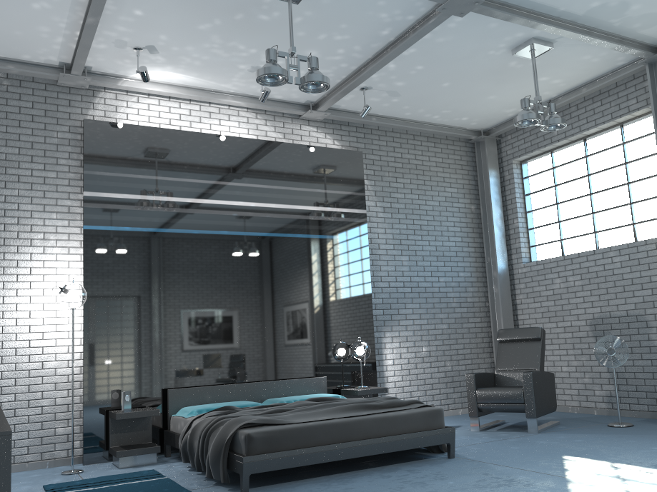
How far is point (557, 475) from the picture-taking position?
446 centimetres

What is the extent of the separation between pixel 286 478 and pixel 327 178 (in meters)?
4.05

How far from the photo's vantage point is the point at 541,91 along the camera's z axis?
25.8 feet

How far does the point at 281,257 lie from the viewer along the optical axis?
7474 millimetres

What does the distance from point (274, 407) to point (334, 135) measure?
388 centimetres

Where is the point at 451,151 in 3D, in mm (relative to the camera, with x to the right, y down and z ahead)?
(1788, -1371, 9205)

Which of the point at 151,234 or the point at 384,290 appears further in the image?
the point at 384,290

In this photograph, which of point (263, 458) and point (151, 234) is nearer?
point (263, 458)

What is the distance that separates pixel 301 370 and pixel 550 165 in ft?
14.6

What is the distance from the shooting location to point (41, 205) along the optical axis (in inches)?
255

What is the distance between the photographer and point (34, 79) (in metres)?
6.65

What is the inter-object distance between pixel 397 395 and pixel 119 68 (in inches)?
199

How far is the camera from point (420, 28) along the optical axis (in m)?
6.02

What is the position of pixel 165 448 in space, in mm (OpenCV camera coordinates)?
(-1633, 2035, 6352)

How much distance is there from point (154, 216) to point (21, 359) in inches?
75.5

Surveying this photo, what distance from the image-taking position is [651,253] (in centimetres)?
710

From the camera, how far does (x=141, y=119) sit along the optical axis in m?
7.12

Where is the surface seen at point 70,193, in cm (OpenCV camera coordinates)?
(-268, -54, 663)

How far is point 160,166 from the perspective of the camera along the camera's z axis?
698cm

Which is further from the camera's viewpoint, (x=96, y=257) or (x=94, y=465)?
(x=96, y=257)

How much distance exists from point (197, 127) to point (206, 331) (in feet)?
7.80

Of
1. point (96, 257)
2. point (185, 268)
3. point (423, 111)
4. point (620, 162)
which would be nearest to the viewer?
point (96, 257)

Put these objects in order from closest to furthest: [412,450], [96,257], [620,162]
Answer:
[412,450] → [96,257] → [620,162]
